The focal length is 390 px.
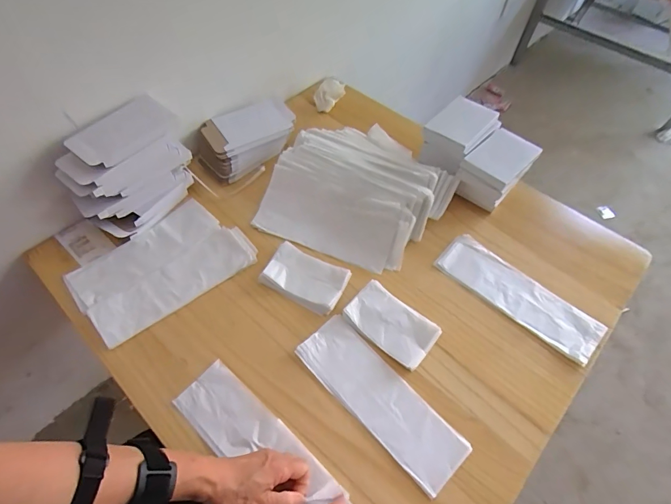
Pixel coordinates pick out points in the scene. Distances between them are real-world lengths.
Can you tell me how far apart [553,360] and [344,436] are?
0.319 m

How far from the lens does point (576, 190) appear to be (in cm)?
134.5

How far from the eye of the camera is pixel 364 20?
1089 mm

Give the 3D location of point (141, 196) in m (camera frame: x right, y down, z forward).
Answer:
(-0.327, -0.093, 0.626)

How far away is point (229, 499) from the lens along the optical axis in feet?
1.240

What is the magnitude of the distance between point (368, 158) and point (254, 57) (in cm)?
25.5

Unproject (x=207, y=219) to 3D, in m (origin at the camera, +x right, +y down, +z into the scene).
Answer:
(-0.226, -0.056, 0.664)

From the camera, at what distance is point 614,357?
1.076 metres

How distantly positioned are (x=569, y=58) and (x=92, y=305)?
1.960 m

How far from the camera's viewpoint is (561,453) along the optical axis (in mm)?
938

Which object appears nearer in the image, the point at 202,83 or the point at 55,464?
the point at 55,464

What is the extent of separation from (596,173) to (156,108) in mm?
1409

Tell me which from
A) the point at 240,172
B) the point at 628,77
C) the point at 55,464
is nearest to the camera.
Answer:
the point at 55,464

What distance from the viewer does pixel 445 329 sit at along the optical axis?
59.5 centimetres

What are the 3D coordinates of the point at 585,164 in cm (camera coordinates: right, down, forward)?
(86.2, -30.2, 139.5)

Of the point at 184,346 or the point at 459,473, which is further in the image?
the point at 184,346

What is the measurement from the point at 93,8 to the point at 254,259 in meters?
0.384

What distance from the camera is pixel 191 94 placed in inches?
25.93

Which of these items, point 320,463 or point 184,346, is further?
point 184,346

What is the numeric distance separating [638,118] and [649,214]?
1.472ft

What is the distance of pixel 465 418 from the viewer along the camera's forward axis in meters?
0.524

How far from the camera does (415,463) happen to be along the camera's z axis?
484 millimetres

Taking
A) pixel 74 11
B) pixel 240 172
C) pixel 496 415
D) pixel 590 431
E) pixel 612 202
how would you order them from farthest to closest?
pixel 612 202, pixel 590 431, pixel 240 172, pixel 496 415, pixel 74 11
